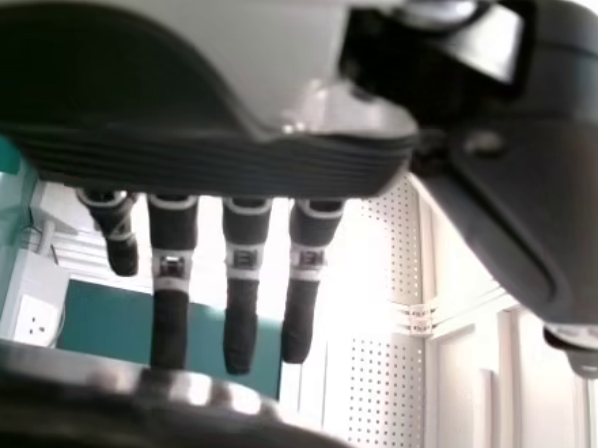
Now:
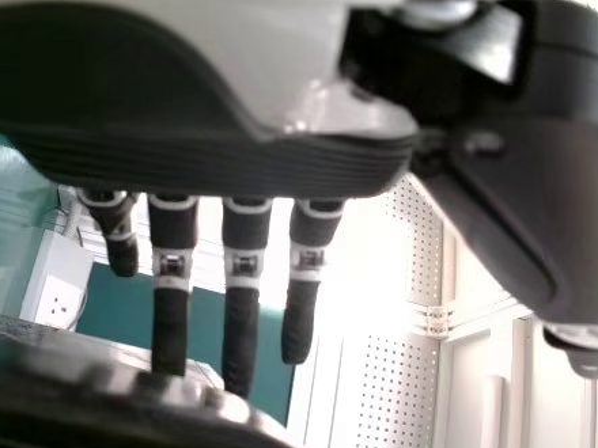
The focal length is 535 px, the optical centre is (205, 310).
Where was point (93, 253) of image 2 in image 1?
[69, 270]
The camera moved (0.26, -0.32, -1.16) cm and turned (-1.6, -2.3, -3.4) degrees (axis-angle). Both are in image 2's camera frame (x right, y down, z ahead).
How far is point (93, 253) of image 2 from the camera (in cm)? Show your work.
In image 1: (69, 270)
Lens distortion: small
With the camera's turn undone = (69, 270) rotated by (1.6, 2.3, 3.4) degrees = (94, 248)
Shift in y = 248 − 253 = -5 px, too small to triangulate
Estimated depth ≈ 70.2 cm
